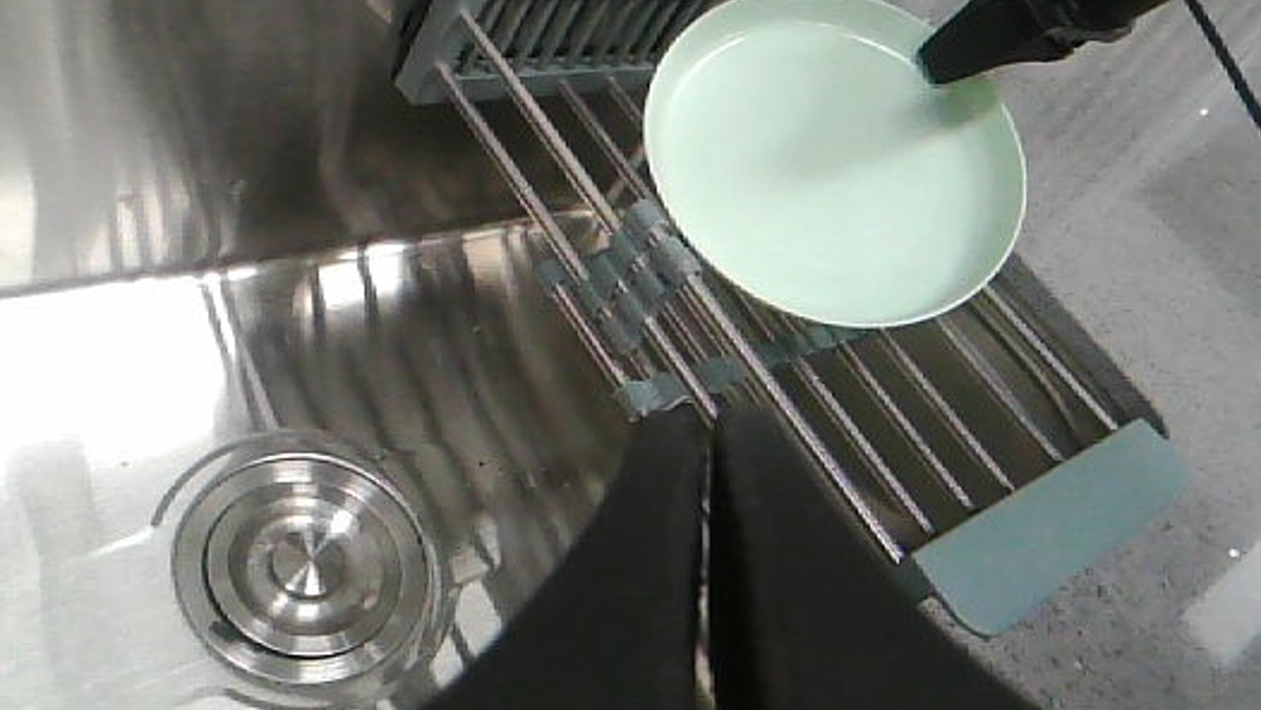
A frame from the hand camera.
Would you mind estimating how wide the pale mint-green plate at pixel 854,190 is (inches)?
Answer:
Probably around 6.9 in.
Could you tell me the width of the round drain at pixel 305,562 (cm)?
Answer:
roughly 10.7 cm
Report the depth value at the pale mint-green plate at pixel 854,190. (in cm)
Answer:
I'd estimate 54.2 cm.
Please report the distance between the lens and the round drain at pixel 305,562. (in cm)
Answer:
That's 52.0 cm.
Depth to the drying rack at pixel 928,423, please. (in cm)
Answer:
The camera is 56.6 cm from the drying rack at pixel 928,423.
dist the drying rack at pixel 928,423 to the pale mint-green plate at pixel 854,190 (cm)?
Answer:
Approximately 12.0 cm.
